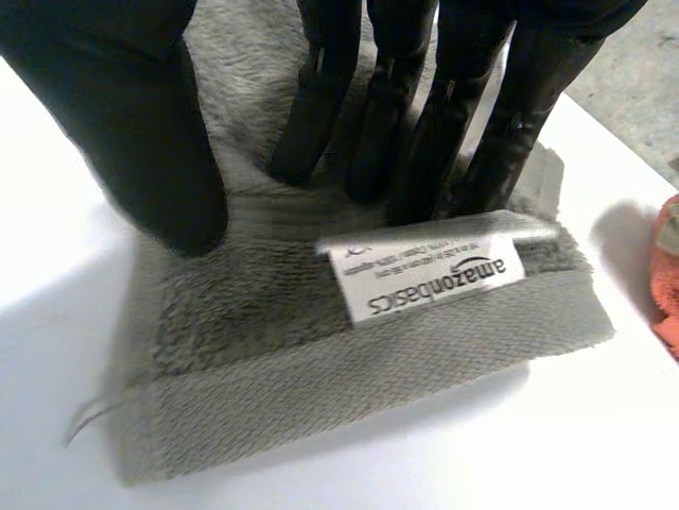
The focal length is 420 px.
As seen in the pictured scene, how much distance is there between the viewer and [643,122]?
20.92 inches

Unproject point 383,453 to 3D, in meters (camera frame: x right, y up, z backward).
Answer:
(0.013, -0.055, -0.113)

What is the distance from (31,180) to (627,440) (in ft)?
0.747

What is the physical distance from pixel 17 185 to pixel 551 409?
0.188 metres

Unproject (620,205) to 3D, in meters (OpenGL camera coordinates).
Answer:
(0.242, 0.039, -0.353)

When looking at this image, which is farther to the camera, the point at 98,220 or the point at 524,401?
the point at 524,401

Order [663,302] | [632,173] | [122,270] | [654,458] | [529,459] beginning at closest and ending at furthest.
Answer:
[122,270], [529,459], [654,458], [663,302], [632,173]

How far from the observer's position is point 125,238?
0.375ft

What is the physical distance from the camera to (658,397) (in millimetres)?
197

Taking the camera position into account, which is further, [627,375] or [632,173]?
[632,173]

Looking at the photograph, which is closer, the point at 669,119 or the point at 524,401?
the point at 524,401

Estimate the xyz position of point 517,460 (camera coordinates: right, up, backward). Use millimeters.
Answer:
(58, -67, -134)

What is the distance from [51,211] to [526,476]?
6.29 inches

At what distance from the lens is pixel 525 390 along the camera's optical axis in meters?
0.156

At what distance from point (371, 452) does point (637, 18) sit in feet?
2.018

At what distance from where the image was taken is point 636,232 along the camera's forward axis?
32.8 centimetres

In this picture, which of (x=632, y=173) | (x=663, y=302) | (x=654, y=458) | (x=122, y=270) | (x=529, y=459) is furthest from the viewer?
(x=632, y=173)

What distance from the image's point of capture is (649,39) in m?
0.495

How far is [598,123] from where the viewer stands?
0.547 metres

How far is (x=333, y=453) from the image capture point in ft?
0.348

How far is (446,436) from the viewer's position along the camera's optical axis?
4.97 inches

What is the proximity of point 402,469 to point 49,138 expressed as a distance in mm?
137

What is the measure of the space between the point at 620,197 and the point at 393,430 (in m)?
0.361
